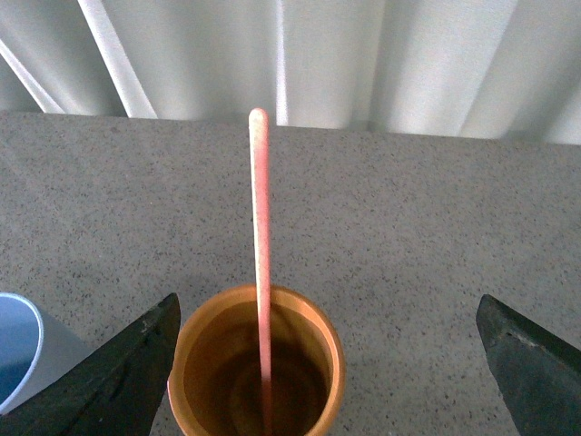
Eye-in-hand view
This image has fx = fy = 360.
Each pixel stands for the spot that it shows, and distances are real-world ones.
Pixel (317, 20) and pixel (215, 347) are 30.0 centimetres apart.
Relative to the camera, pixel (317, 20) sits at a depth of 33.6 centimetres.
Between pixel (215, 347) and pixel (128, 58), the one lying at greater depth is pixel (128, 58).
